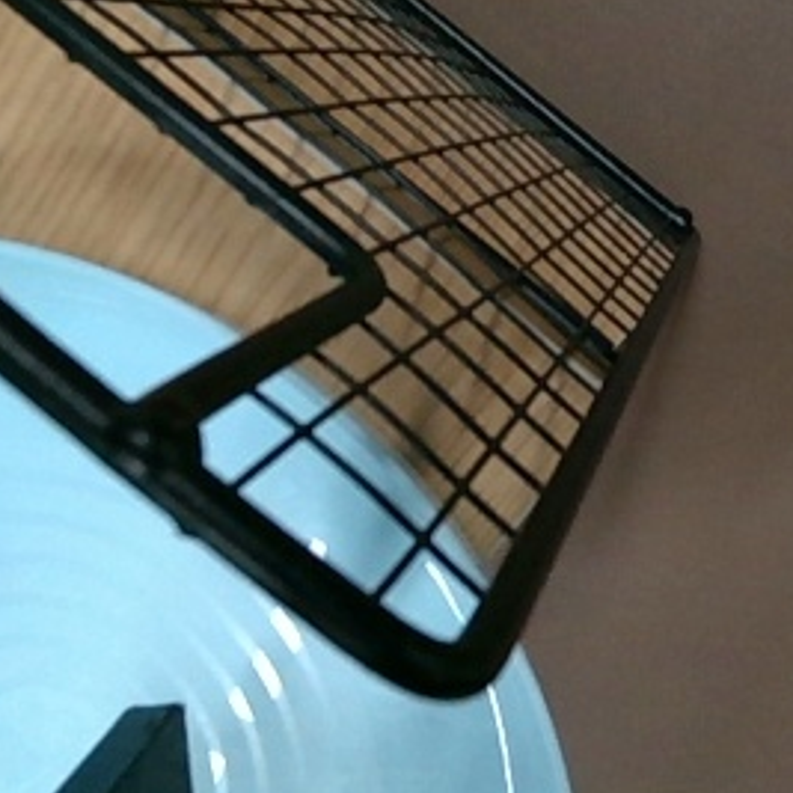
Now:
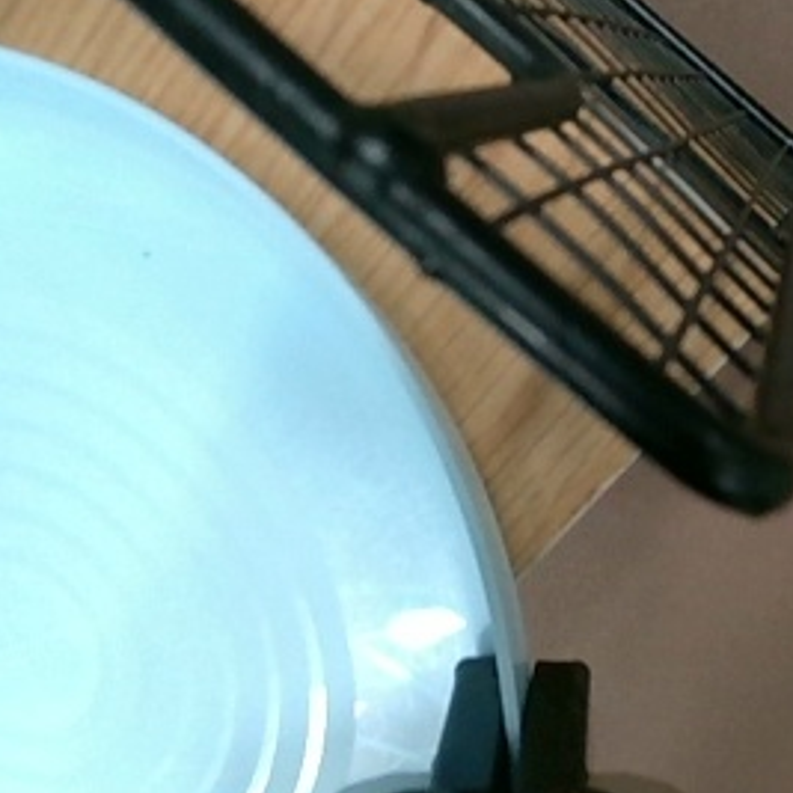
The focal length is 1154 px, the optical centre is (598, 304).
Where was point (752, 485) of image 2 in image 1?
[450, 679]
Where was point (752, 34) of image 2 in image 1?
[635, 114]
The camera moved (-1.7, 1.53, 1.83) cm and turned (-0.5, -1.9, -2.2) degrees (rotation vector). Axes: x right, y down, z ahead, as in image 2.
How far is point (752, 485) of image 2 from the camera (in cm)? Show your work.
In image 1: (450, 679)
Lens distortion: small
With the camera's turn undone = (450, 679) rotated by (0.5, 1.9, 2.2) degrees = (475, 661)
Shift in x = 475 - 752 = -277 px
Pixels from centre = 475 - 598 = -123 px
Depth = (focal length · move right - pixels from centre · move ahead) / shift = (1154 · (-1.7) - (-123) · 1.83) / (-277) = (-1961.8 - (-225.09)) / (-277) = -1736.71 / (-277) = 6.3 cm
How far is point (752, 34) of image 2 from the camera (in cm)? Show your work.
In image 1: (635, 114)
Lens distortion: small
With the camera's turn undone = (635, 114) rotated by (0.5, 1.9, 2.2) degrees = (681, 106)
Shift in y = 106 - 34 = 72 px
Pixels from centre = 106 - 304 = -198 px
Depth = (focal length · move down - pixels from centre · move ahead) / shift = (1154 · 1.53 - (-198) · 1.83) / 72 = (1765.62 - (-362.34)) / 72 = 2127.96 / 72 = 29.6 cm
